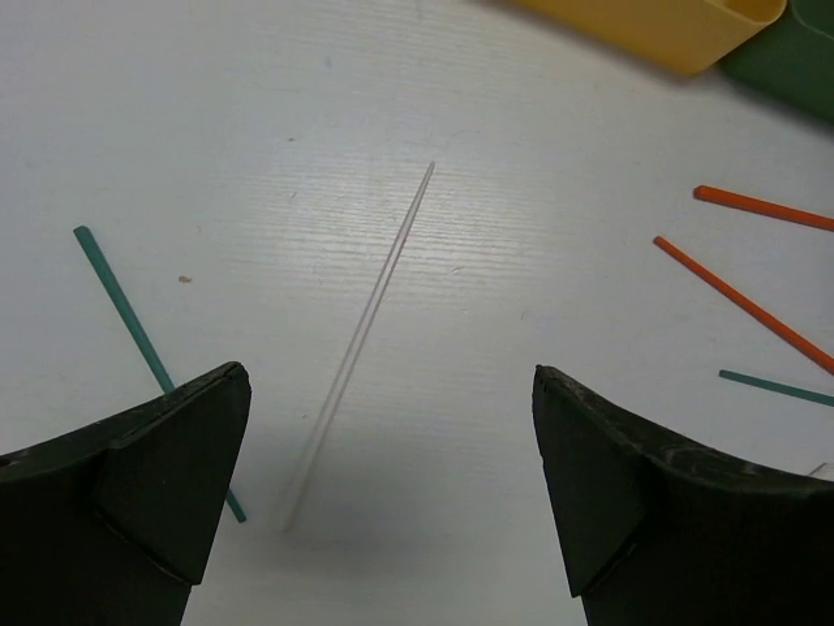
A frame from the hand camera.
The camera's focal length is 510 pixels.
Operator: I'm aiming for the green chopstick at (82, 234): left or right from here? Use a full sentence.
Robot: In the photo, the green chopstick at (82, 234) is found to the left of the gripper.
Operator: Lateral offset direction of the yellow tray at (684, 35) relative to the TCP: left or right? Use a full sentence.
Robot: The lateral correction needed for the yellow tray is to the right.
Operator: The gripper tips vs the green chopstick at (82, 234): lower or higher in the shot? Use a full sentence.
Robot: In the shot, the gripper tips appear lower than the green chopstick at (82, 234).
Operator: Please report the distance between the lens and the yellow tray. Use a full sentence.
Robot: In this image, the depth of the yellow tray is roughly 29.1 centimeters.
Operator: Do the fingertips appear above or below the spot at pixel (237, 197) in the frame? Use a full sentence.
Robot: The fingertips appear below the spot at pixel (237, 197) in the frame.
